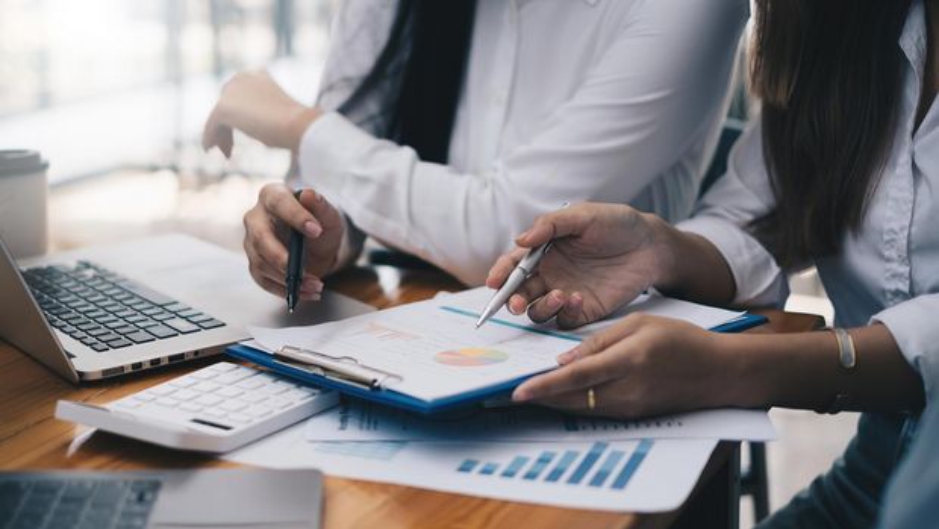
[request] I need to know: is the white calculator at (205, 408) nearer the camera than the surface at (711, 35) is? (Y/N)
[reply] Y.
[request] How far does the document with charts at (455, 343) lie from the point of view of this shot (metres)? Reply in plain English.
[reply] The camera is separated from the document with charts at (455, 343) by 1.048 metres.
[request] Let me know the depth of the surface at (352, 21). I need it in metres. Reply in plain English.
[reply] The surface at (352, 21) lies at roughly 1.481 metres from the camera.
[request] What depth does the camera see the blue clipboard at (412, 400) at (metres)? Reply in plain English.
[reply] In camera coordinates, the blue clipboard at (412, 400) has a depth of 0.939 metres.
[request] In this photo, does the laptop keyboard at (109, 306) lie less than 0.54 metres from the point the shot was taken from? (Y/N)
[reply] N.
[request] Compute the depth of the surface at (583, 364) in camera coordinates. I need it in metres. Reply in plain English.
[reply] The surface at (583, 364) has a depth from the camera of 0.965 metres.
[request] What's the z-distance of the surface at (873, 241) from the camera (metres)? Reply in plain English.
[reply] The surface at (873, 241) sits 1.239 metres from the camera.
